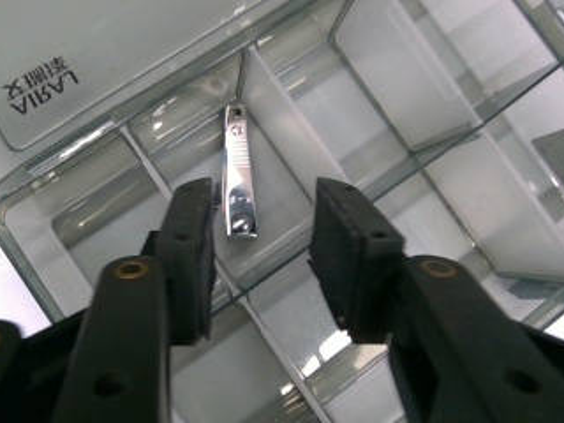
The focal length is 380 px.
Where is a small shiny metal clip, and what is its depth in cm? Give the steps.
Location: (238, 198)
Edges: (229, 106), (242, 236)
Size in pixels = sqrt((242 - 229)^2 + (236 - 106)^2) = 131 px
True size ≈ 5.5 cm
Depth = focal length * true size / size in pixels = 380 * 5.5 / 131 = 16.0 cm
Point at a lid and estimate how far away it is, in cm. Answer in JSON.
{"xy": [23, 67], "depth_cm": 14.3}
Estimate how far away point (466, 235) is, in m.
0.16
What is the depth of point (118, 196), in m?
0.15
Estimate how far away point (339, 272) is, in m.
0.09
